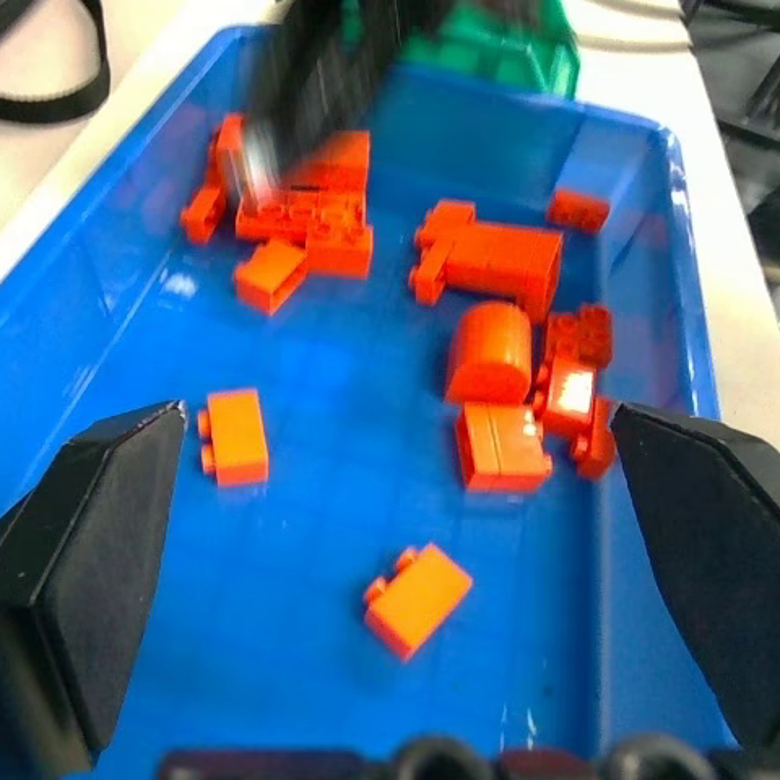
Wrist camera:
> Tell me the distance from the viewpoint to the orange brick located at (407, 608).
19.2 centimetres
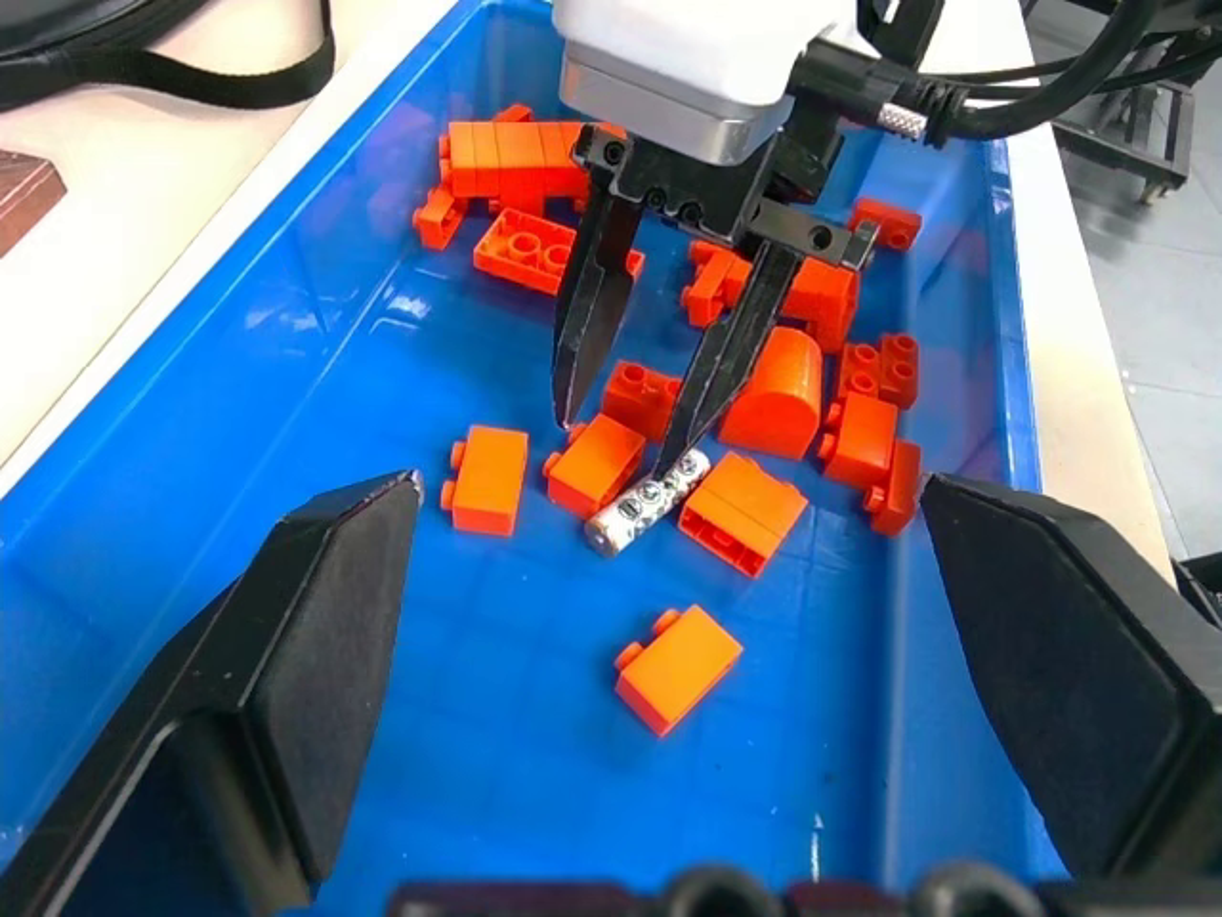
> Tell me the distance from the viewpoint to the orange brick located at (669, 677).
19.3 centimetres
